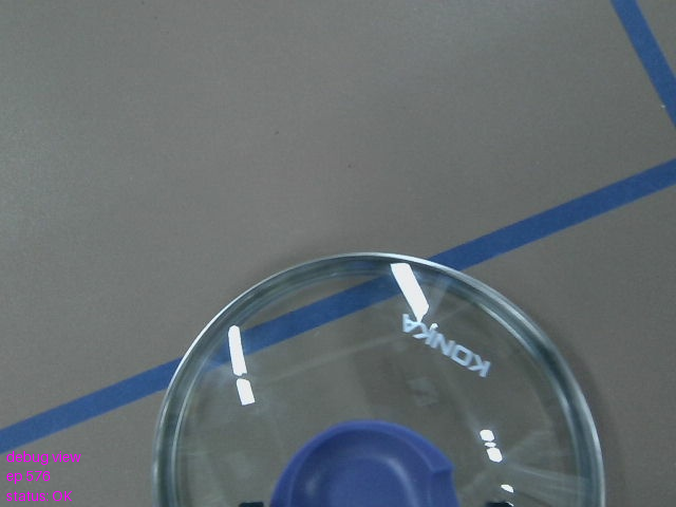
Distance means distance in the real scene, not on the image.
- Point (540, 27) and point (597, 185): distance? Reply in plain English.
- Best guess: 7.5 cm.
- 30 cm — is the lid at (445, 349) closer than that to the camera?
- yes
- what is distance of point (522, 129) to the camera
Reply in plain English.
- That's 21.4 cm.
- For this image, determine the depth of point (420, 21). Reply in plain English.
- 22.3 cm or so.
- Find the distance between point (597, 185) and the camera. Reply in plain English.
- Looks like 20.9 cm.
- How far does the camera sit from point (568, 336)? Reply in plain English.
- 20.3 cm from the camera.
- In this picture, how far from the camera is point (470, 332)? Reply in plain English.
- It's about 20.5 cm away.
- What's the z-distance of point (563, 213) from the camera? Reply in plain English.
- Around 20.9 cm.
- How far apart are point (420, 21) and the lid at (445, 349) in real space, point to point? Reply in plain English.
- Close to 14.7 cm.
